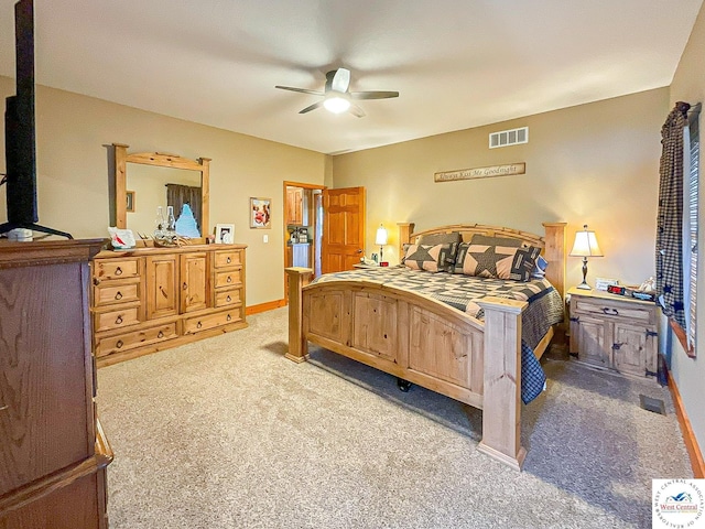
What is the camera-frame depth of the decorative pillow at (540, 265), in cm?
362.2
